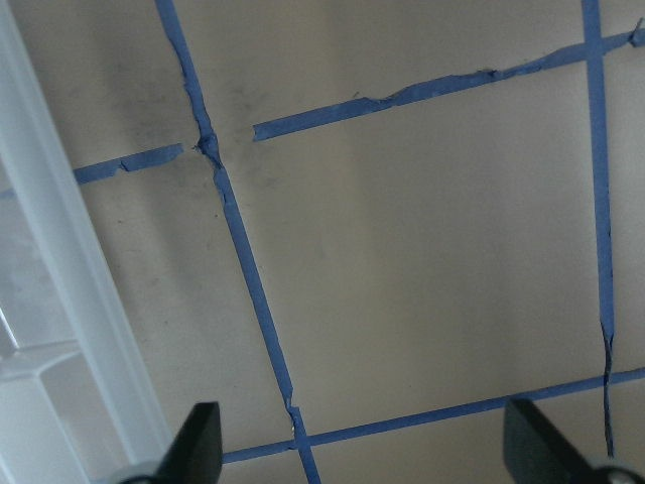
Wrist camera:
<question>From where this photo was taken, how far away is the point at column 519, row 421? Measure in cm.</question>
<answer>13cm.</answer>
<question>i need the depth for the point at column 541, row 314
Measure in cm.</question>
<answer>33cm.</answer>
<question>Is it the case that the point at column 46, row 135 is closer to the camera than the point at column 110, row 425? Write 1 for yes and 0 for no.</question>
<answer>1</answer>
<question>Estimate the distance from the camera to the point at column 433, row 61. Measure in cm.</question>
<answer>28cm.</answer>
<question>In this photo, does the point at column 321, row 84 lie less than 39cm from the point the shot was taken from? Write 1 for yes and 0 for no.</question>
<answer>1</answer>
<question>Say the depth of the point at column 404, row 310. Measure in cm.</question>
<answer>33cm.</answer>
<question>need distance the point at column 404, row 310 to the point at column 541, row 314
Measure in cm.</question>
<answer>10cm.</answer>
